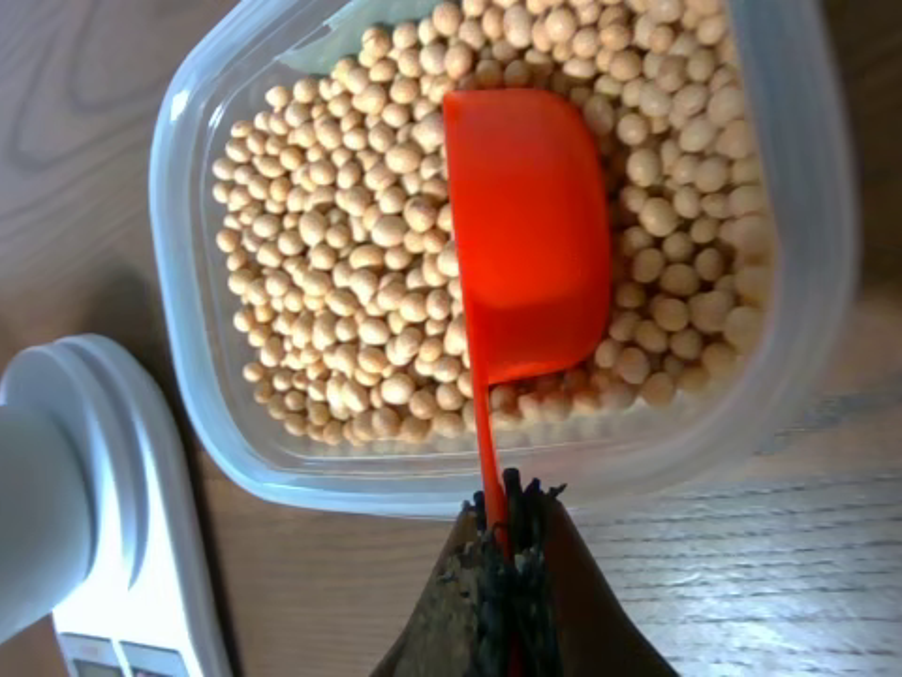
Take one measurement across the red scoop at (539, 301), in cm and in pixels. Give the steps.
Physical size ≈ 2.8 cm
Edge pixels: (465, 309), (607, 294)
Size in the image = √((607 - 465)² + (309 - 294)²) = 143 px
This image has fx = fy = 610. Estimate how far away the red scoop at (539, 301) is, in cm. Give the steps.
Distance = focal length × physical size / size in the image = 610 × 2.8 / 143 = 11.9 cm
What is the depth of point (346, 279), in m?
0.151
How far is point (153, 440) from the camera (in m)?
0.286
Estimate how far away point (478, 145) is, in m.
0.113
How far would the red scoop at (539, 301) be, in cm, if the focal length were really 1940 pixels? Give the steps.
Distance = focal length × physical size / size in the image = 1940 × 2.8 / 143 = 38.0 cm
